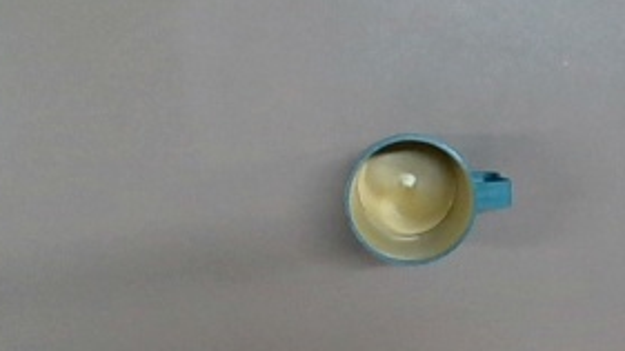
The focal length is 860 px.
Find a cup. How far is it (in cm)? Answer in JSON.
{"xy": [417, 201], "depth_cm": 62.2}
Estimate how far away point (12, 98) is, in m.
0.611
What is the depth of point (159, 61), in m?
0.605
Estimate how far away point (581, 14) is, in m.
0.596
